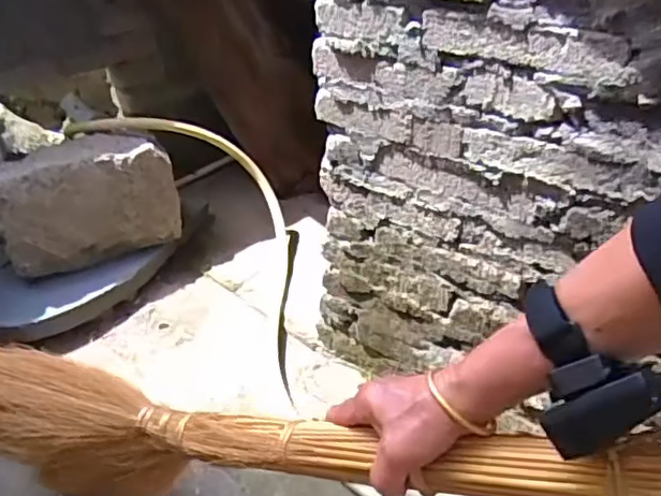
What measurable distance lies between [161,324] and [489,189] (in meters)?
0.721

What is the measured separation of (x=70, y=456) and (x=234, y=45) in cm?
104.3

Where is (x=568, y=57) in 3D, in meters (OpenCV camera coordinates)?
(0.249, -0.200, 0.663)

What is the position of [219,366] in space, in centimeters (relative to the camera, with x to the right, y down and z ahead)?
(-20.4, 21.7, 114.0)

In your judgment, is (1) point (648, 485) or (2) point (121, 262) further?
(2) point (121, 262)

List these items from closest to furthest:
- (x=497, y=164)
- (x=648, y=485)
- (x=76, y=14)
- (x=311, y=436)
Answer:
(x=648, y=485)
(x=311, y=436)
(x=497, y=164)
(x=76, y=14)

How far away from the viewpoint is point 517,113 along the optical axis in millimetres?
729

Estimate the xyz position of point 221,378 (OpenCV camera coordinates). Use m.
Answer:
(-0.195, 0.233, 1.114)

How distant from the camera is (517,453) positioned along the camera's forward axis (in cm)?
42.0

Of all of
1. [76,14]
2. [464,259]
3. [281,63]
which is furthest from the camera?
[281,63]

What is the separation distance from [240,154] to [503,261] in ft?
2.326

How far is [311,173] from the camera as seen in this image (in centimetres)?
165.0

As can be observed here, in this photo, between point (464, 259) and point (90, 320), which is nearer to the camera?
point (464, 259)

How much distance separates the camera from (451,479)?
0.437 metres

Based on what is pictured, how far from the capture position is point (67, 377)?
0.667m

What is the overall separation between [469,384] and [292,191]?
1279 millimetres

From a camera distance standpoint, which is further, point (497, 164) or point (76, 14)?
point (76, 14)

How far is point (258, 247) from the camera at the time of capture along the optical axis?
1.404 metres

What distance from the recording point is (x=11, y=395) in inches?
26.45

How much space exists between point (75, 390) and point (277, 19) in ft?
3.351

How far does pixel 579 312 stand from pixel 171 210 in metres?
1.058

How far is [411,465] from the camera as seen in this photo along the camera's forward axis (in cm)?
43.9

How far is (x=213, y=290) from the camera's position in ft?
4.297
